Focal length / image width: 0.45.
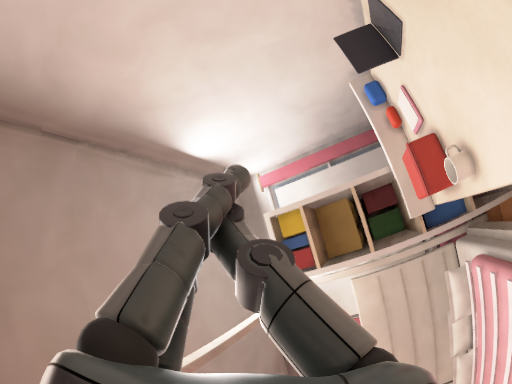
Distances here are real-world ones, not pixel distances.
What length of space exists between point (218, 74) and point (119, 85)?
1.923 feet

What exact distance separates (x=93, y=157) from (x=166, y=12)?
117.2 cm

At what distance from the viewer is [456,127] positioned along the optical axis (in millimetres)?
580

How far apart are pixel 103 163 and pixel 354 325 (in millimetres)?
1865

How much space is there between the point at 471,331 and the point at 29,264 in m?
3.22

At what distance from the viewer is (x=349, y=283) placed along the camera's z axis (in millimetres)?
2289

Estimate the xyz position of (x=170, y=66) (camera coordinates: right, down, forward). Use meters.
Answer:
(-0.462, -0.679, 1.062)

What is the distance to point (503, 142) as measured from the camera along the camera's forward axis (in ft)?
1.11

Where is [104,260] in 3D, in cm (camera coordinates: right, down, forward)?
(-99.1, 44.8, 123.8)

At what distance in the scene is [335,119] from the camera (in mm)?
2146

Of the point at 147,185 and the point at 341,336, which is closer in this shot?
the point at 341,336

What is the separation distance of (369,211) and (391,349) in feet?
4.64

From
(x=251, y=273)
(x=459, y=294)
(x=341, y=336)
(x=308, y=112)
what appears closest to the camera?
(x=341, y=336)

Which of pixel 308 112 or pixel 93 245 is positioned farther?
pixel 308 112

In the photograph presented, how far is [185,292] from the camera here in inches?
2.16

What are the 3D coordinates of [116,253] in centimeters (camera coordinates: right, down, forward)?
(-95.4, 42.0, 134.1)

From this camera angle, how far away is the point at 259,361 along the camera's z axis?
2.13m

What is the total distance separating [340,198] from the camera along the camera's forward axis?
5.869ft

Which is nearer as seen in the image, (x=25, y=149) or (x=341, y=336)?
(x=341, y=336)

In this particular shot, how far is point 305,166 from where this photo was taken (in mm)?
2639

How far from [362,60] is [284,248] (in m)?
1.08

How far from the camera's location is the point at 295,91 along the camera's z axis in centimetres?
158.2

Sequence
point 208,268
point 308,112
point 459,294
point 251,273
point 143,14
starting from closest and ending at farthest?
point 251,273 → point 143,14 → point 459,294 → point 308,112 → point 208,268
